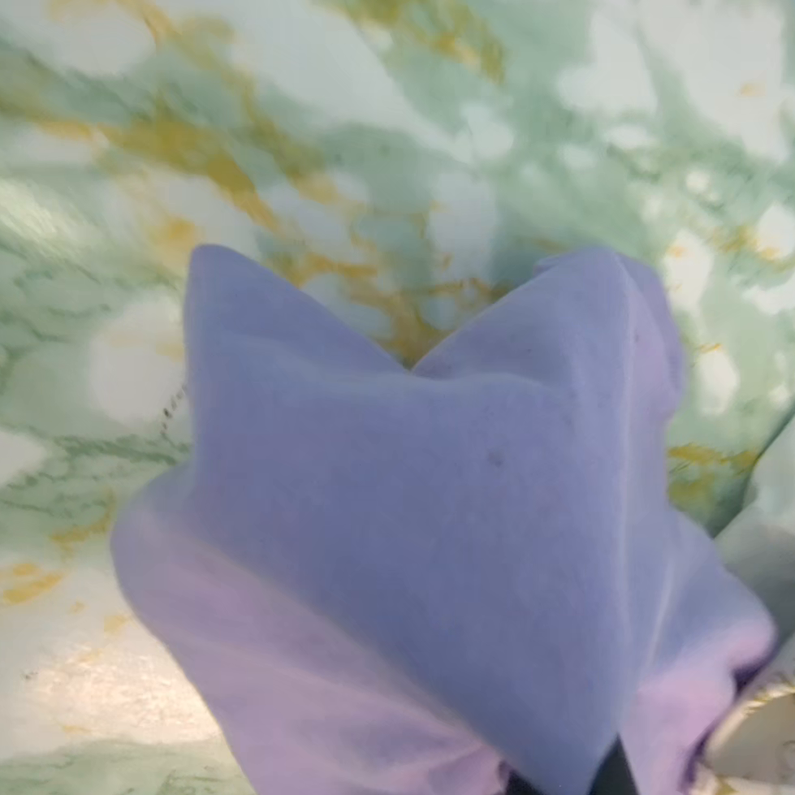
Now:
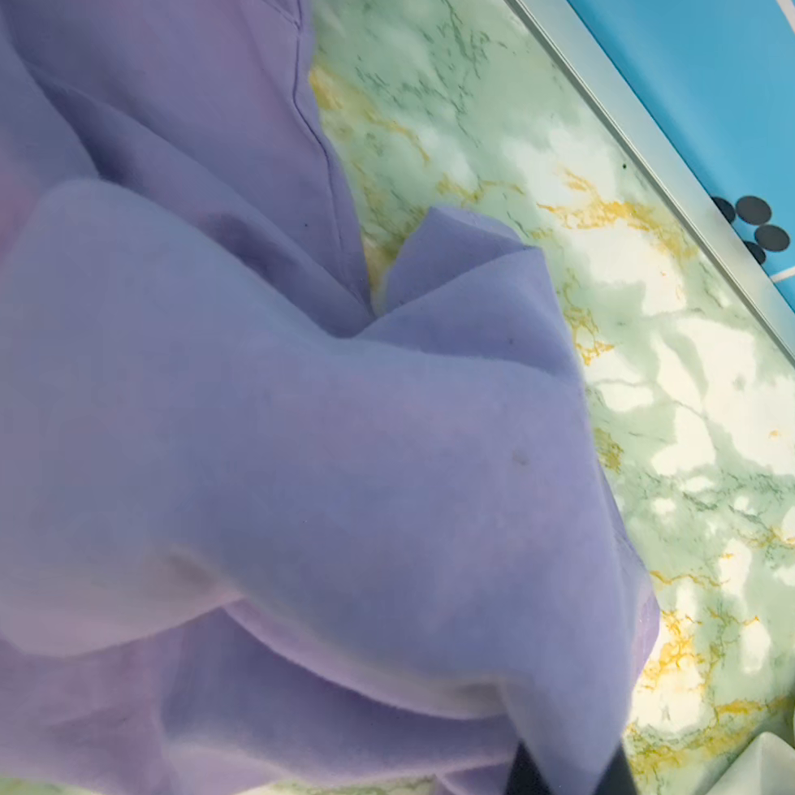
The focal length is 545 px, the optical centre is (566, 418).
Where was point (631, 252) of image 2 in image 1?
out of view
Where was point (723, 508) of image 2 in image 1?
[670, 183]
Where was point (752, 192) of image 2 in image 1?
out of view
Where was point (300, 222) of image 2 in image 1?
out of view
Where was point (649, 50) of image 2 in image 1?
out of view
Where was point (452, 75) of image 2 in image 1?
out of view
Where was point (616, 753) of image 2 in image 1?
on the gripper
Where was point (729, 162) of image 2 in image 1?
out of view
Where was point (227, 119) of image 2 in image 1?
out of view
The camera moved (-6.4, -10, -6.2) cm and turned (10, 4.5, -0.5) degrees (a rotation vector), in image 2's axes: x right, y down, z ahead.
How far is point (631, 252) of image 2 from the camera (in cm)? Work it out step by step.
Match in image 1: out of view, so can't triangulate
Estimated depth ≈ 26.2 cm
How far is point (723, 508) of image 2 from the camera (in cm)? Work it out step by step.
Match in image 1: (670, 183)
Lens distortion: small, but non-square pixels can throw off triangulation
Estimated depth ≈ 31.2 cm
